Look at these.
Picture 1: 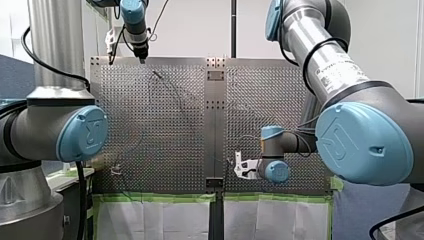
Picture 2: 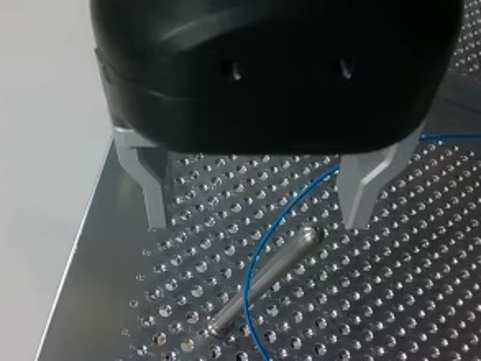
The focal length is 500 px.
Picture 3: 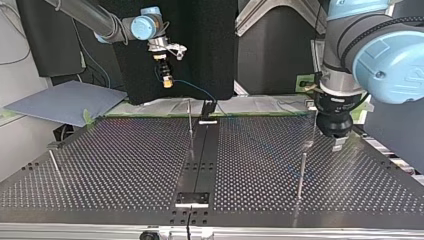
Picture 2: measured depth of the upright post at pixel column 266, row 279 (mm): 271
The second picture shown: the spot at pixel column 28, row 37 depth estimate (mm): 440
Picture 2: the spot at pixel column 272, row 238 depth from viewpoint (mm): 412
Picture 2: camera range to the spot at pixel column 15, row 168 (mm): 370
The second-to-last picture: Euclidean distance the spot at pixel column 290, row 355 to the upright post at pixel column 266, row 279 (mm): 121
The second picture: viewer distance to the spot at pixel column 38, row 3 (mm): 464
